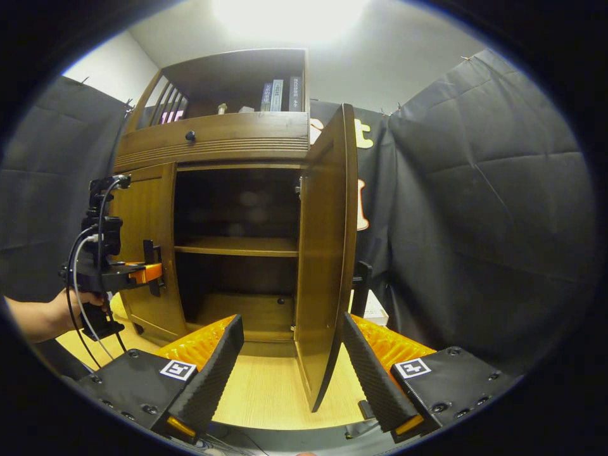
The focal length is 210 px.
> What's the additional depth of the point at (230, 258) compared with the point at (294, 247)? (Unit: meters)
0.312 metres.
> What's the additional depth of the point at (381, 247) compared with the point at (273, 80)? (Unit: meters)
0.545 metres.
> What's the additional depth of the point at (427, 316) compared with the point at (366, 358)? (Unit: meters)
0.633 metres.
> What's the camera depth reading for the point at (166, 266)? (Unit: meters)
0.364 metres.
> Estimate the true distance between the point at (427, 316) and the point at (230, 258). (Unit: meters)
0.929 metres.
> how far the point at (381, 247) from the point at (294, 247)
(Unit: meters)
0.769 metres.
